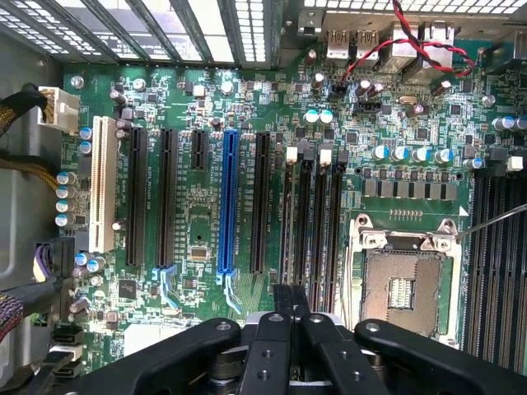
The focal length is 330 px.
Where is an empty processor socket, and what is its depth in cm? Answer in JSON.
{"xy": [403, 284], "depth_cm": 21.2}
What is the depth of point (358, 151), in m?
0.213
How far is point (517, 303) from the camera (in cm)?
21.2
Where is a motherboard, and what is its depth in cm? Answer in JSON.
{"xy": [198, 206], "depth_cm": 21.6}
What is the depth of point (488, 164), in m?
0.210
